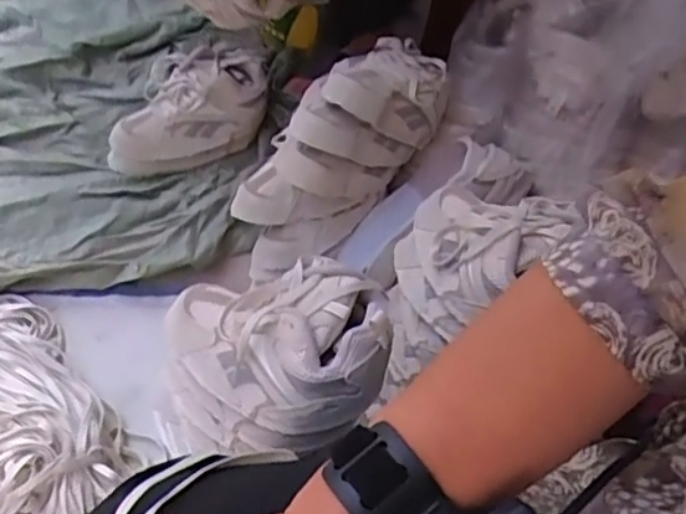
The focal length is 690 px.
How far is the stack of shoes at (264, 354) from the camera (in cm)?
59.0
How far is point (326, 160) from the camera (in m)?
0.795
